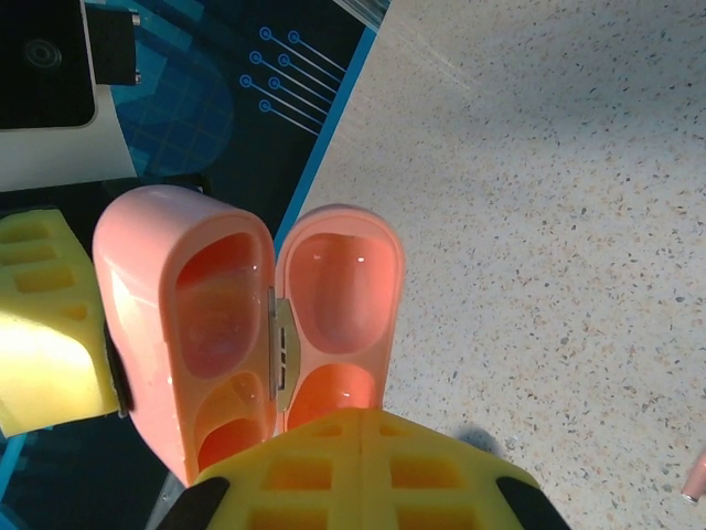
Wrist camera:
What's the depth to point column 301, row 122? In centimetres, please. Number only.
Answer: 68.8
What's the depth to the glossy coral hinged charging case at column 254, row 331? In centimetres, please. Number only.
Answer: 9.2
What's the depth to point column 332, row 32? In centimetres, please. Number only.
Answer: 67.1
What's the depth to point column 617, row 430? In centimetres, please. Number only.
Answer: 22.0
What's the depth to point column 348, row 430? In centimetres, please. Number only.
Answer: 7.9
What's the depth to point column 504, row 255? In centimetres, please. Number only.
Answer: 31.4
